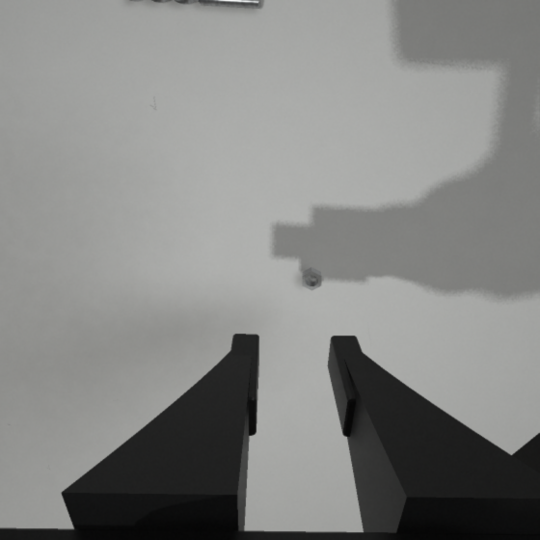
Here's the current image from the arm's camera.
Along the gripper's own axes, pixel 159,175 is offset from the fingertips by 61 mm to the left, 48 mm up and 71 mm forward.
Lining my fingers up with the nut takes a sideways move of 14 mm to the right.
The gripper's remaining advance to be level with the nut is 61 mm.
